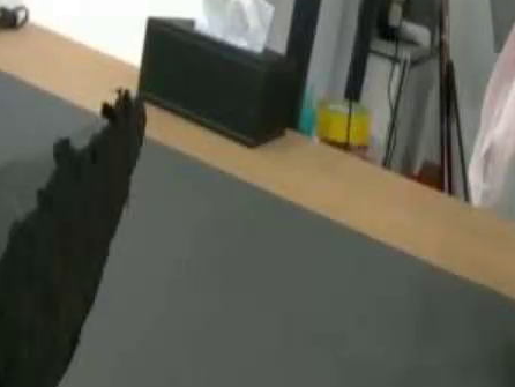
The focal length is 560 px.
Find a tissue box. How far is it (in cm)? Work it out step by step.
Pixel: (232, 90)
Edges: (144, 55), (295, 112)
Size in pixels = √((295 − 144)² + (112 − 55)²) = 161 px
Real size ≈ 26.1 cm
Depth = focal length × real size ÷ size in pixels = 560 × 26.1 ÷ 161 = 90.8 cm
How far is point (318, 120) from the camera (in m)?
1.359
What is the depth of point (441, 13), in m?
2.811
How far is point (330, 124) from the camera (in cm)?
134.8
